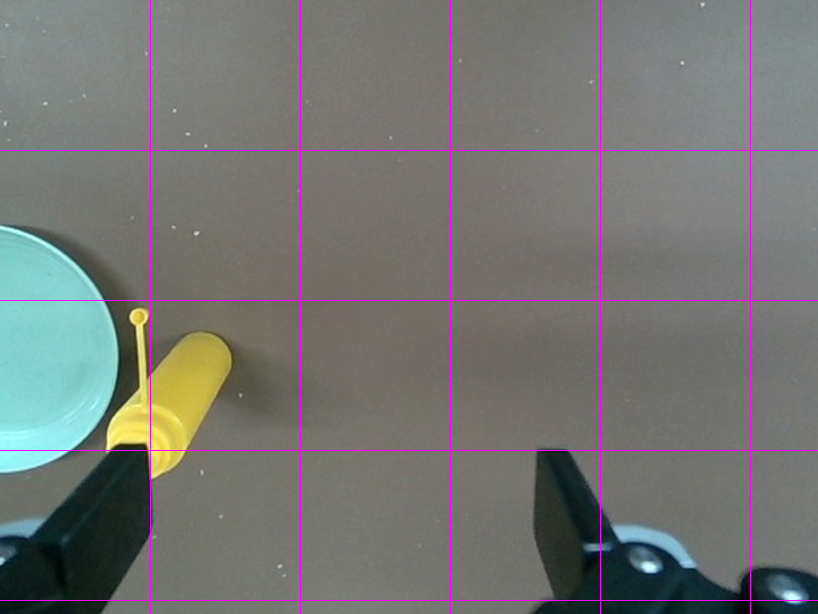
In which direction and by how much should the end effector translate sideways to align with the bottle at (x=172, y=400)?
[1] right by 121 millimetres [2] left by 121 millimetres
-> [2]
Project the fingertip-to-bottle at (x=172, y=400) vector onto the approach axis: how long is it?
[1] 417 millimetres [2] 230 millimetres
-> [2]
